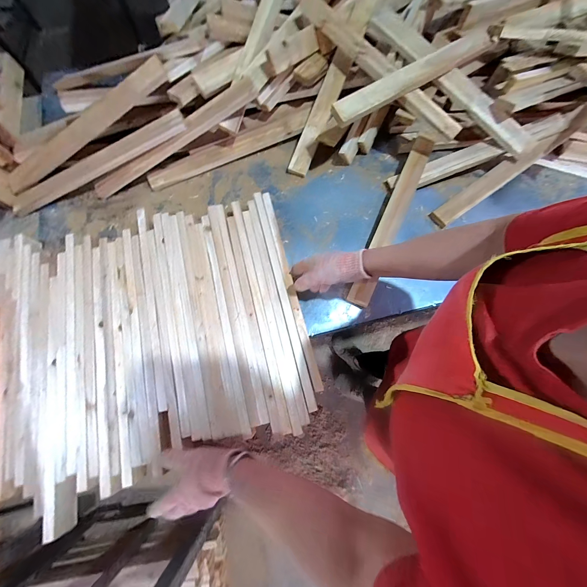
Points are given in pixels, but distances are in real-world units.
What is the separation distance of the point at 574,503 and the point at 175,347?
0.56 m

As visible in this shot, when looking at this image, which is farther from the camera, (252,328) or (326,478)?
(326,478)

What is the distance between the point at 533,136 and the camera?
660 mm

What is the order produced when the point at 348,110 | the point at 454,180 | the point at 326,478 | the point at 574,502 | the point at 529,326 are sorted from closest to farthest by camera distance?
the point at 574,502 → the point at 529,326 → the point at 348,110 → the point at 454,180 → the point at 326,478

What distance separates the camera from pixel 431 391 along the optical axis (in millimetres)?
229

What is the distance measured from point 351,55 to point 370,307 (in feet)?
2.09

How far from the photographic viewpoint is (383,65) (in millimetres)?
629

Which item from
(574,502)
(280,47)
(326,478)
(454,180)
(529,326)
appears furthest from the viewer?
(326,478)

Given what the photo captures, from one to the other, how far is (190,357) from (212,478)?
0.22 metres

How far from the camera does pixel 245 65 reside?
643mm

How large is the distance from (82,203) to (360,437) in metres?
1.37

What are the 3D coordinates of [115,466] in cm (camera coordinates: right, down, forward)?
(-32.5, 31.4, 46.3)

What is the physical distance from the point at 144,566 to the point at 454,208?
1.33 metres

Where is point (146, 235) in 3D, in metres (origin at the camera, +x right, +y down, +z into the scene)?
(-0.350, -0.138, 0.607)

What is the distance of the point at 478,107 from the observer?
649mm

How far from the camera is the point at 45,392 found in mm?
508

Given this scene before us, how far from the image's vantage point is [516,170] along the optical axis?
674mm

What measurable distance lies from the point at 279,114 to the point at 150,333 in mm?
683

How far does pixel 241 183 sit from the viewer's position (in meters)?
0.70

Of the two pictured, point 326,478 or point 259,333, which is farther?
point 326,478

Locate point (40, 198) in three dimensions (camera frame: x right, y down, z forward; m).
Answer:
(-0.678, -0.255, 0.683)

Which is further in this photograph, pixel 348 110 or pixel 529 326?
pixel 348 110

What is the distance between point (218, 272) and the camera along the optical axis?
1.885 ft
